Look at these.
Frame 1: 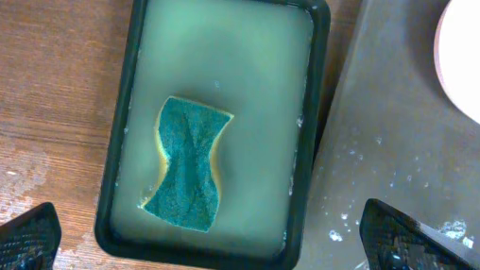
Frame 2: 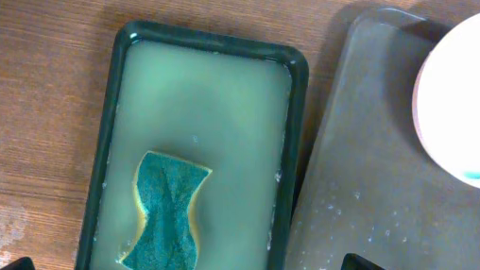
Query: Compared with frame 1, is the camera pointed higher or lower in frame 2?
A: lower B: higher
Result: B
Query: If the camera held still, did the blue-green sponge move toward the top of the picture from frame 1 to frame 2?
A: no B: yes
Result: A
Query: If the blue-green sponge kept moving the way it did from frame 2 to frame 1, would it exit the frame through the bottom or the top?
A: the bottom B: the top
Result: B
